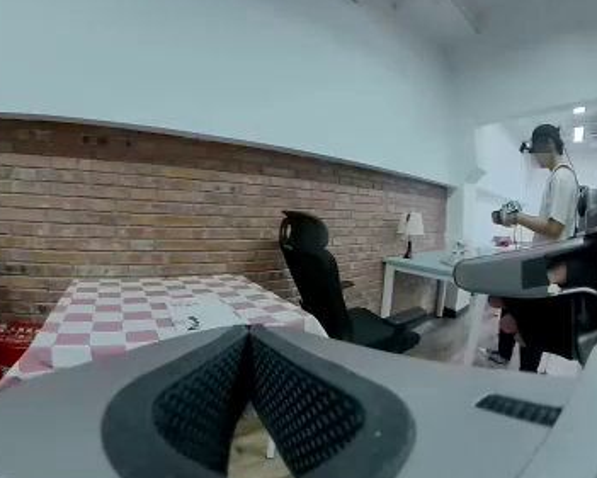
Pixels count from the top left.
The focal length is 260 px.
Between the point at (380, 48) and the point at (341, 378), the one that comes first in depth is the point at (341, 378).
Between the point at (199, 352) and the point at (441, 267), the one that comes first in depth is the point at (199, 352).
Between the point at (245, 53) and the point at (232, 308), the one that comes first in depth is the point at (232, 308).
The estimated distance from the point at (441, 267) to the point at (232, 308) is 1.61 m.
